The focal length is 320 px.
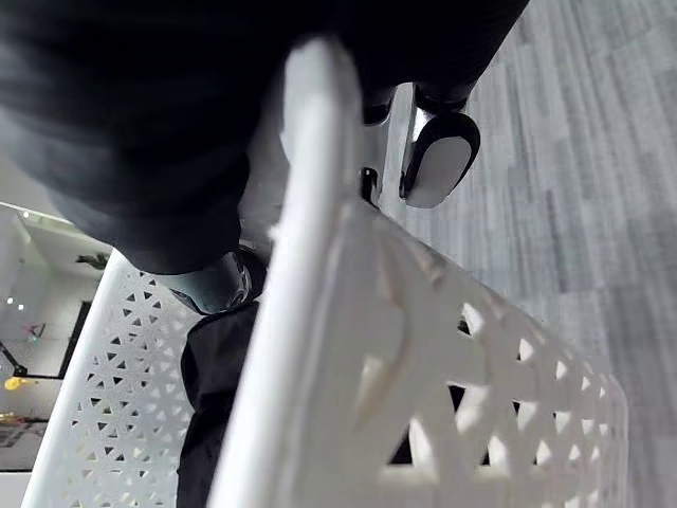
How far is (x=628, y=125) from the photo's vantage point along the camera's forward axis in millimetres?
505

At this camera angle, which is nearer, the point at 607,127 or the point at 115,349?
the point at 115,349

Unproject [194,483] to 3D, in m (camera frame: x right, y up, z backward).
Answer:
(-0.077, -0.122, -0.178)

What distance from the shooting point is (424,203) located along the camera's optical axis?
119mm

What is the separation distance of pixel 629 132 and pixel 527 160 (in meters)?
0.164

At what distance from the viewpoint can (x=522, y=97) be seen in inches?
27.24

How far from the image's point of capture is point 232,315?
0.165m

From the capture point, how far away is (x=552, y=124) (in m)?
0.619

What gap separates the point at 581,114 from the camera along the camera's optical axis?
574mm

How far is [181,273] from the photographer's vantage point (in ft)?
0.273

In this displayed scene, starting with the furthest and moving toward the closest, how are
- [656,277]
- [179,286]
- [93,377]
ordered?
[656,277] → [93,377] → [179,286]

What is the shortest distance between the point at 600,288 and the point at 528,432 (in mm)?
548

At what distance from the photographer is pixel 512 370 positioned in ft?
0.274

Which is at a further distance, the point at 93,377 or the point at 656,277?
the point at 656,277

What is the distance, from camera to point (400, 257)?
6.0cm

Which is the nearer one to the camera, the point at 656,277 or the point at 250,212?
the point at 250,212

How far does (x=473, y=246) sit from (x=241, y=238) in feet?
2.299

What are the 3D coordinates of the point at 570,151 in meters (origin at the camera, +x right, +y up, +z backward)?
(0.433, 0.205, -0.576)

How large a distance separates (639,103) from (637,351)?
1.277ft

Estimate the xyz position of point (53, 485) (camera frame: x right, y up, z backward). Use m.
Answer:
(-0.154, -0.122, -0.172)

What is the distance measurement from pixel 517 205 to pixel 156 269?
71.3 centimetres

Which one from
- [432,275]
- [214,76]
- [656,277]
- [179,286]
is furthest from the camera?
[656,277]

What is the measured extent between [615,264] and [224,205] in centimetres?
61.6
